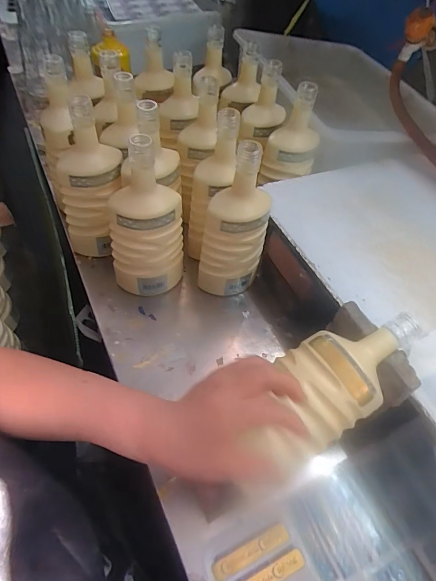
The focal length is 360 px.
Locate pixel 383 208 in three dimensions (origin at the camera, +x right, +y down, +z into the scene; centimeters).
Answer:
(26.8, -13.3, 58.6)

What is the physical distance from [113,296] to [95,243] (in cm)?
9.7

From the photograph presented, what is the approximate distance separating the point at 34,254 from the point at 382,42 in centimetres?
127.9

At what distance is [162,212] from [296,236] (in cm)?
20.7

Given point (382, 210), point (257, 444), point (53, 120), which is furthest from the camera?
point (382, 210)

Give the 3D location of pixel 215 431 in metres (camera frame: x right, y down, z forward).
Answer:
(-0.002, 0.118, 0.302)

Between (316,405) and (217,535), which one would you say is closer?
(316,405)

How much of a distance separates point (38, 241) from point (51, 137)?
2.509 feet

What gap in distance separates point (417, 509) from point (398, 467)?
0.05m

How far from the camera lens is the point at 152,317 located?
22.43 inches

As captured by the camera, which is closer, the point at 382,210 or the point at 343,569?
the point at 343,569

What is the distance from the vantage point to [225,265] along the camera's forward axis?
1.817 feet

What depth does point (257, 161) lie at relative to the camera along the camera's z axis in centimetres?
43.8

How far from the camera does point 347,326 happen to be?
0.43 metres

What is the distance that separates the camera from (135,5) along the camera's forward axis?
2.838 feet

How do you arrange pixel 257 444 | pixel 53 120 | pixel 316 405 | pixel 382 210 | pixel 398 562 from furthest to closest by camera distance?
1. pixel 382 210
2. pixel 53 120
3. pixel 398 562
4. pixel 316 405
5. pixel 257 444

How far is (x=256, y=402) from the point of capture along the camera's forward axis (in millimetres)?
307

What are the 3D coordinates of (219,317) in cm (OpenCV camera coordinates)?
(0.2, 4.3, 59.1)

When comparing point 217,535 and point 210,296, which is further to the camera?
point 210,296

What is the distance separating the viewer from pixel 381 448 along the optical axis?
0.47 m

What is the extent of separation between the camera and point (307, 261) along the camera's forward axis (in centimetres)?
51.8

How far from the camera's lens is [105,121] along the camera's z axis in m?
0.58

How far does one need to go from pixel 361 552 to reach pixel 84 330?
506 millimetres
